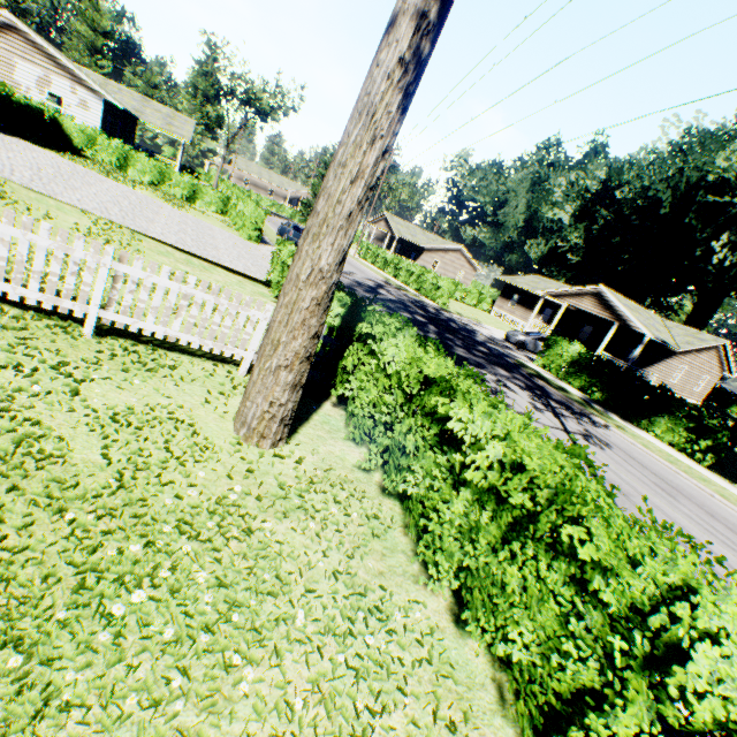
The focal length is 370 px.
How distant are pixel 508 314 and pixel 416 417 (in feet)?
141

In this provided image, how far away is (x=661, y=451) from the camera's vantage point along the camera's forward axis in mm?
14773

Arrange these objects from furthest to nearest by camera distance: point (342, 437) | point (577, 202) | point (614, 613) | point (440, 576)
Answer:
point (577, 202), point (342, 437), point (440, 576), point (614, 613)

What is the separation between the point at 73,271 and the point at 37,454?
304 cm

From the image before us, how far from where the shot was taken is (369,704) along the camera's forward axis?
3.00 m

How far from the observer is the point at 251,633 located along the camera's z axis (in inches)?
123

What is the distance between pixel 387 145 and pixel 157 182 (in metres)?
30.0

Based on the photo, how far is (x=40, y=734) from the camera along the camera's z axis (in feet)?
6.98

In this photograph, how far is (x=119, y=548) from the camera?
127 inches

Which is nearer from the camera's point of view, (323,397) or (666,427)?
(323,397)

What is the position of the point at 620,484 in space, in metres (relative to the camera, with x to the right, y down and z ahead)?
(6.75, 3.10, 9.88)

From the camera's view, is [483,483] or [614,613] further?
[483,483]

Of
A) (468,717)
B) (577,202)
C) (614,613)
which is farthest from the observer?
(577,202)

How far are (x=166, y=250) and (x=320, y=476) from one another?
426 inches

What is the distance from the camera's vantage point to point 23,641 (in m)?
2.41

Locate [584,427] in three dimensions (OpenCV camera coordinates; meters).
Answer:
(8.12, 2.23, 13.85)

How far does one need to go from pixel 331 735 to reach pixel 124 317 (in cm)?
598

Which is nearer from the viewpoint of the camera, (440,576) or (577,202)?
(440,576)

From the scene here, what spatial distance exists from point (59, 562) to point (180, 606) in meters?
1.01

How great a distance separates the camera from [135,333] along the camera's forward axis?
6531mm

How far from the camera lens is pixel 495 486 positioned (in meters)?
3.90

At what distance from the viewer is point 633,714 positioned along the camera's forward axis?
2643 millimetres

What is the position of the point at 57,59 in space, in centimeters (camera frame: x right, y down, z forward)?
(-2062, -2047, 2439)
